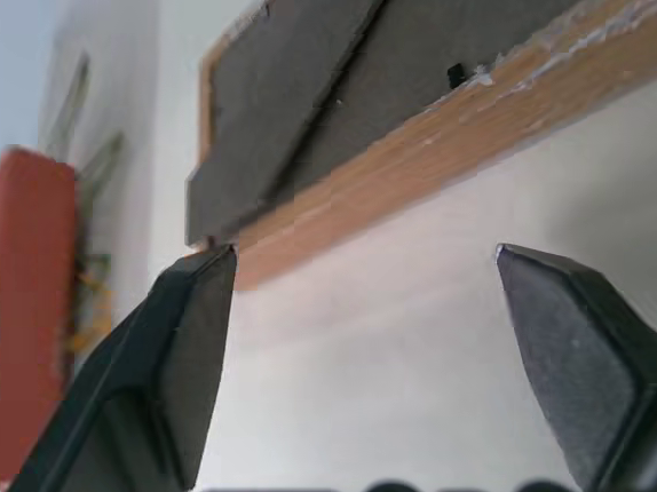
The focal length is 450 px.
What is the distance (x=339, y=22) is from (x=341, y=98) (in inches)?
1.17

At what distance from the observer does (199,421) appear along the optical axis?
0.247 ft

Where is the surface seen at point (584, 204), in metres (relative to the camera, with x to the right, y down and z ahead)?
(0.057, -0.009, 0.100)

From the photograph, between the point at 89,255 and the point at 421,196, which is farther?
the point at 89,255

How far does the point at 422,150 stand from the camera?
4.52 inches

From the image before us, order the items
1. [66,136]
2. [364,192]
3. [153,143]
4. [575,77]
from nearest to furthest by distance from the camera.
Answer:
[575,77] < [364,192] < [153,143] < [66,136]

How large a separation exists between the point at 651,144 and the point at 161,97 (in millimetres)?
261

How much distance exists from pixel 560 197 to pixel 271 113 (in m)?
0.106

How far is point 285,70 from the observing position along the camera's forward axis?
0.561ft

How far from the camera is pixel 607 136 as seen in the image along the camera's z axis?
0.098 meters

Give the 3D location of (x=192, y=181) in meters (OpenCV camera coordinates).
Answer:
(-0.061, -0.029, 0.203)

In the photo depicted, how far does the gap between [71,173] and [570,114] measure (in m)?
0.356

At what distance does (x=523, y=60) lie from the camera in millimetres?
93

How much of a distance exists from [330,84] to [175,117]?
0.143 m

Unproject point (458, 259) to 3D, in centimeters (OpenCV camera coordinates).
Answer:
(3.4, 0.3, 11.8)

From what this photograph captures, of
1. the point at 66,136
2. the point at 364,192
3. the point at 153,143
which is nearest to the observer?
the point at 364,192

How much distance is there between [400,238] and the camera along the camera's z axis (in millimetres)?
134

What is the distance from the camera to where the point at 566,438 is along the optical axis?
0.077m

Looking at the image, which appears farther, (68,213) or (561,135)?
(68,213)

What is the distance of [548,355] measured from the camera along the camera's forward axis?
0.265 feet

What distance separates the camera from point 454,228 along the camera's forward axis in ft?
0.396

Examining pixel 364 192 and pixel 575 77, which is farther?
pixel 364 192

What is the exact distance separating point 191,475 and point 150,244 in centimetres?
19.0
